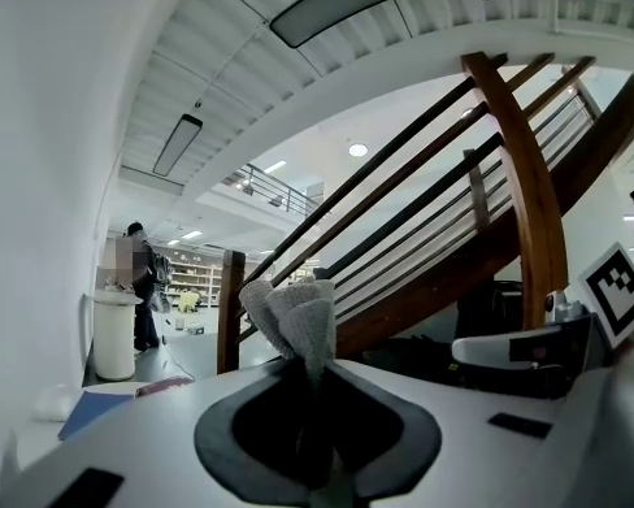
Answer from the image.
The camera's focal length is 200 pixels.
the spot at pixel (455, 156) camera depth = 79 in.
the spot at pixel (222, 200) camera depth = 139 in.
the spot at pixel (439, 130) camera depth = 89 in.
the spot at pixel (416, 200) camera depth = 35 in.
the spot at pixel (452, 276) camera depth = 33 in.
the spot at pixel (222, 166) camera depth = 90 in.
